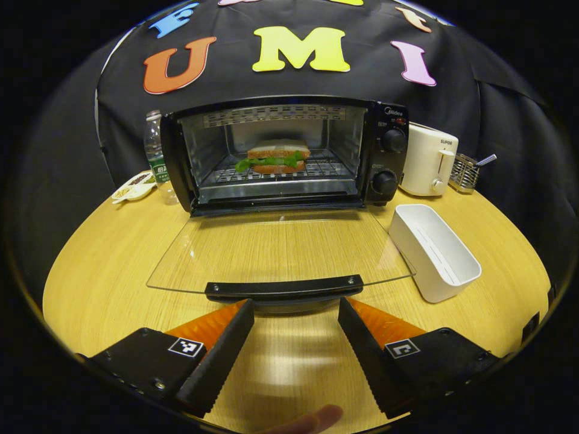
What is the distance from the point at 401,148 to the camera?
21.7 centimetres

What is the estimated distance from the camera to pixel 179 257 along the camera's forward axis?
23.7cm

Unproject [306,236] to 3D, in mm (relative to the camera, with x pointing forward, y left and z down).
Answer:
(266, -24, 31)

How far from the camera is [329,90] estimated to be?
1.744ft

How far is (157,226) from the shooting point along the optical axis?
11.83 inches

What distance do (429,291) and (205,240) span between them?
0.985 feet

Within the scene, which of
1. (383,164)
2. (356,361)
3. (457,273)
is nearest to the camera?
(356,361)

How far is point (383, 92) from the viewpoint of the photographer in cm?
49.8

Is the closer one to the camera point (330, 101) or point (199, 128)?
point (330, 101)

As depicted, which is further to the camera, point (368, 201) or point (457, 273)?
point (368, 201)

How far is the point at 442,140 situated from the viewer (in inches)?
9.47

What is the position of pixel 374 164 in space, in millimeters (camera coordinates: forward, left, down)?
(241, -117, -83)

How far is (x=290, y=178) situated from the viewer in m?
0.302

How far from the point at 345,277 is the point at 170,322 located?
7.58 inches

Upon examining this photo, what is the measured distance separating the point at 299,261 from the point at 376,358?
169 mm

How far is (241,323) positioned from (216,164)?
34.4cm

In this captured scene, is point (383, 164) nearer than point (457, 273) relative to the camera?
No

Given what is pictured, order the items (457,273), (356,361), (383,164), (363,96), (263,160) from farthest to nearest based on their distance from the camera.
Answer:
(363,96) → (263,160) → (383,164) → (457,273) → (356,361)

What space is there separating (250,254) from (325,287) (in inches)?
4.87

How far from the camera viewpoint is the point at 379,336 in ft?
0.257

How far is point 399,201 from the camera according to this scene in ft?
1.064

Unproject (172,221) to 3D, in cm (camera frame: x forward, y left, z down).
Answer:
(31.3, 21.8, 0.8)

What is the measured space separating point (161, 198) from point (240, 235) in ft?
0.917
